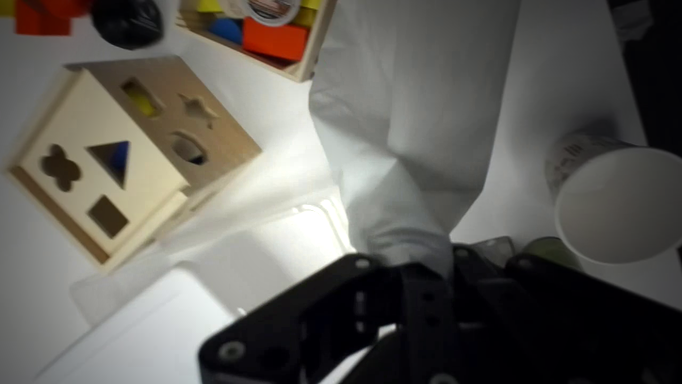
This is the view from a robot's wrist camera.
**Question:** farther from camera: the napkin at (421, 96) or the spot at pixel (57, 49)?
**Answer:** the spot at pixel (57, 49)

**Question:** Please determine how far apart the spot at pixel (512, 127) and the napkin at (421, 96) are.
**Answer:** 27.1 cm

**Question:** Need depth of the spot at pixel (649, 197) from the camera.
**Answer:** 27.9 cm

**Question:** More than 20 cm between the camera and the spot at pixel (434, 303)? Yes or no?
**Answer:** no

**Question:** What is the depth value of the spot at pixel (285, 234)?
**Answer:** 45.1 cm

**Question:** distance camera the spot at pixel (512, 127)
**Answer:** 37.8 cm

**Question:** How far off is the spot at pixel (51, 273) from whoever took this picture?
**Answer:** 64.0 cm

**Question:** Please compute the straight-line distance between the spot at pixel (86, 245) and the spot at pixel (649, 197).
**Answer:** 47.1 cm

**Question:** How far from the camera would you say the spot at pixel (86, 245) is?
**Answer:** 36.8 cm

